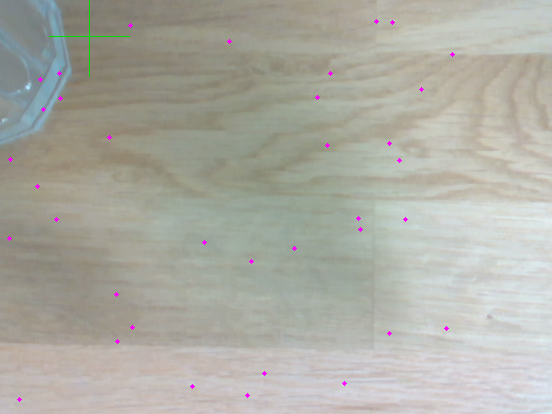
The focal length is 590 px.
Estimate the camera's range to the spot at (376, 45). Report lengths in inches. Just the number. 8.0
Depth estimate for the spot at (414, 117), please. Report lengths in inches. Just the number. 8.0
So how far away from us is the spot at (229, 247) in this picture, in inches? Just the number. 7.9
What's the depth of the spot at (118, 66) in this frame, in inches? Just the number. 8.0
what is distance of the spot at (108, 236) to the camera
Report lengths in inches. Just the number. 7.9
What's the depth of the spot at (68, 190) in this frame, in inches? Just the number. 8.0
